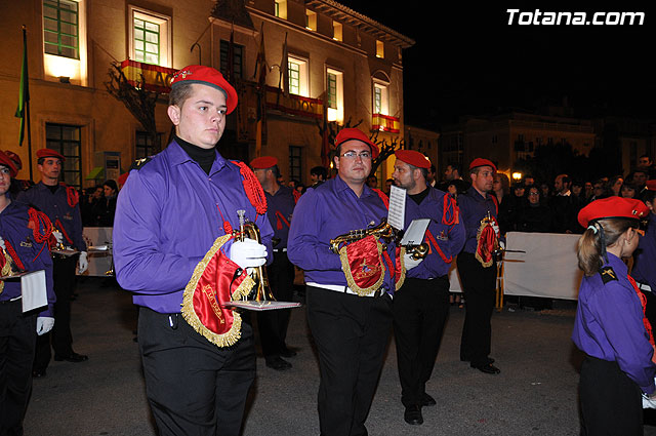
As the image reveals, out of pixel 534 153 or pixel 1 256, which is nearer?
pixel 1 256

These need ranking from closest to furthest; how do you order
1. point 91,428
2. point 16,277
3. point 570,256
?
point 16,277
point 91,428
point 570,256

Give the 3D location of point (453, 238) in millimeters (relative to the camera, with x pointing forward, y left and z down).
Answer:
(5215, -1263, 206)

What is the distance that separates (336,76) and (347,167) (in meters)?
28.1

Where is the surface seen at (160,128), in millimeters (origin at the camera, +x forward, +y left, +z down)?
(20750, 6708, -3569)

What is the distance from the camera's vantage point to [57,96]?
1795cm

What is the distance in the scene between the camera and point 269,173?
7.30 m

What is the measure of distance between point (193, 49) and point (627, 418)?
22.3m

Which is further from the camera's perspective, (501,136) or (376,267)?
(501,136)

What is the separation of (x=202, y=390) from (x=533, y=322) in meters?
7.62

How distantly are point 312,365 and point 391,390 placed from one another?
1217 millimetres

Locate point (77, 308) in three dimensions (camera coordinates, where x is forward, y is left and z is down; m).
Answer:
(10.09, 4.88, 1.75)

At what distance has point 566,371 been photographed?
618cm

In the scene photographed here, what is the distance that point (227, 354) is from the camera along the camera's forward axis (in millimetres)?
2473

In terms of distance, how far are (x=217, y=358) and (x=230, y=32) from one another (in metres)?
23.6

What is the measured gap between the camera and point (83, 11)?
18469mm

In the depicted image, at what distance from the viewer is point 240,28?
24.3m

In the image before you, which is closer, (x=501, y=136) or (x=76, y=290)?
(x=76, y=290)

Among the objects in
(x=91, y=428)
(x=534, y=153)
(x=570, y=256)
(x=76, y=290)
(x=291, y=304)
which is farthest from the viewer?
(x=534, y=153)

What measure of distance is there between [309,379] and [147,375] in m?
3.82

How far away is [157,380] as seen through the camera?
7.82ft

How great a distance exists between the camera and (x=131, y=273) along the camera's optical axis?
2217 mm

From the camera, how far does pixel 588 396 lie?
10.1 feet
